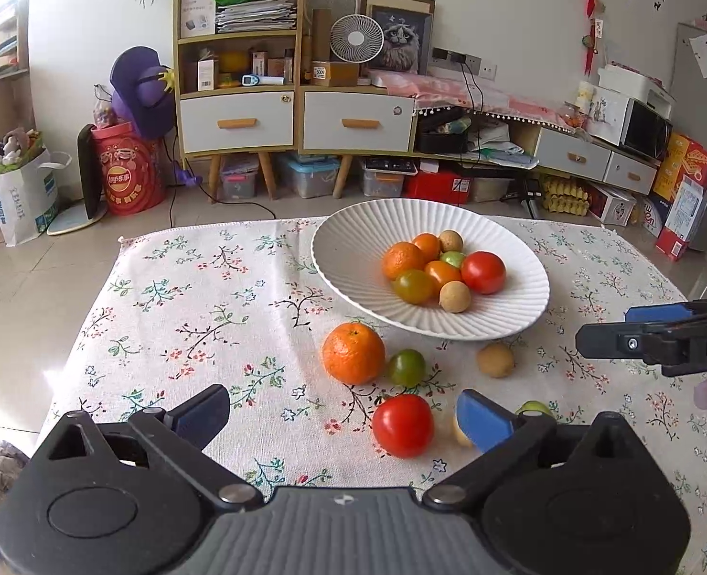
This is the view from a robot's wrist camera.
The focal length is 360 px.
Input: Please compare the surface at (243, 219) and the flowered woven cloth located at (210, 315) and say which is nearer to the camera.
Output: the flowered woven cloth located at (210, 315)
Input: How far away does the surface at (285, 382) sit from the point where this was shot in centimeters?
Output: 23.0 cm
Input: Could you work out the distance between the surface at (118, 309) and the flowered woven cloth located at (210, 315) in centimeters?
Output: 9.5 cm
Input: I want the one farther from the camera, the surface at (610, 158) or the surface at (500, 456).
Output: the surface at (610, 158)
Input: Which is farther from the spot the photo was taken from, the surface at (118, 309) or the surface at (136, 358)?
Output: the surface at (118, 309)
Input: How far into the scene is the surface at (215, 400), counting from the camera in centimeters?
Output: 12.6 cm
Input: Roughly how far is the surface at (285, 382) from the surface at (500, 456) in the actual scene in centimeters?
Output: 18.1 cm
